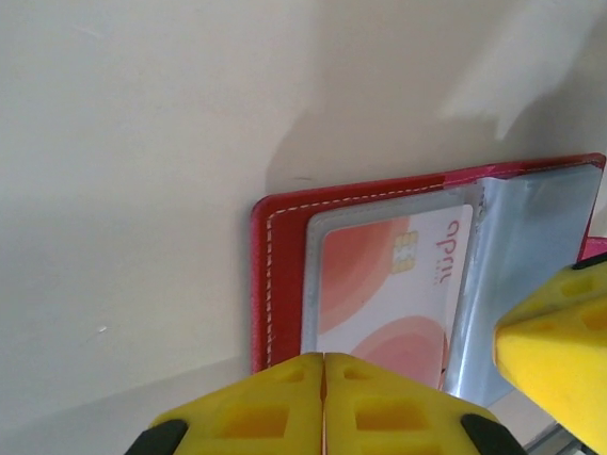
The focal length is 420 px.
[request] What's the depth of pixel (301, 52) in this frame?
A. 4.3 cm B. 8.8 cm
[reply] B. 8.8 cm
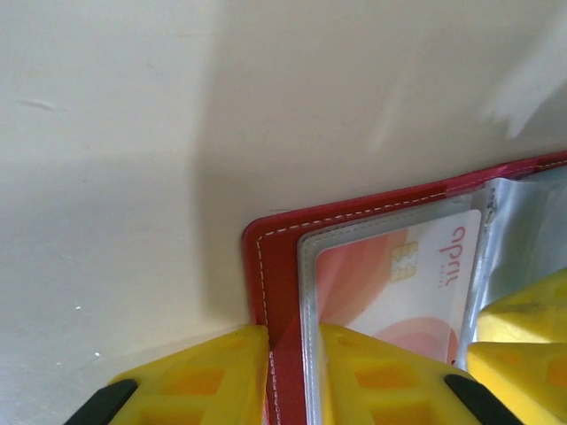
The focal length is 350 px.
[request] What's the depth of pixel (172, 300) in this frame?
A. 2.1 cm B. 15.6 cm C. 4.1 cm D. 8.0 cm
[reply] D. 8.0 cm
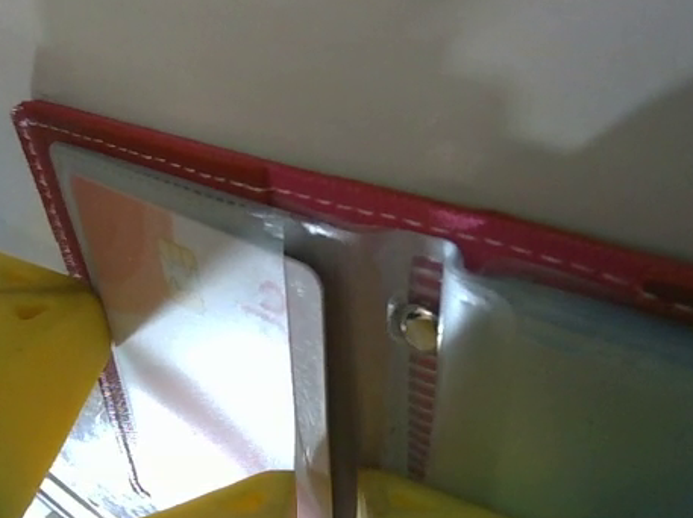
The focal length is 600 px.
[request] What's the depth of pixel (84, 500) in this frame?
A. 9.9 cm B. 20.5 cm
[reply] B. 20.5 cm
